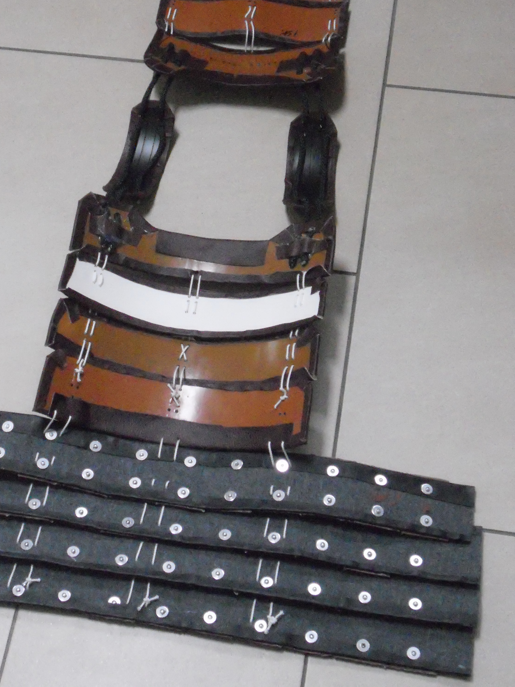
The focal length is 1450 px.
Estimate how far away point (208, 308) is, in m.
1.643
